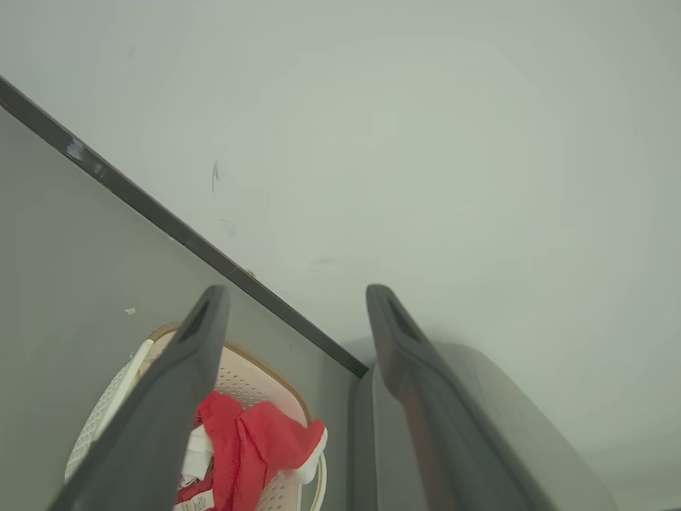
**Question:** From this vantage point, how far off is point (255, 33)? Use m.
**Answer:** 0.431 m.

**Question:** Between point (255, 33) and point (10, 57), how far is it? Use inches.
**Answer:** 15.1 in.

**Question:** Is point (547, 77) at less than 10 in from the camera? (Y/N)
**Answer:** N.

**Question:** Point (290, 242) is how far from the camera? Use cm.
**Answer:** 66.0 cm.

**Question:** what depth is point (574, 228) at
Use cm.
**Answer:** 60.1 cm.

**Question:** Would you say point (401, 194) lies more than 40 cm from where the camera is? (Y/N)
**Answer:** Y.

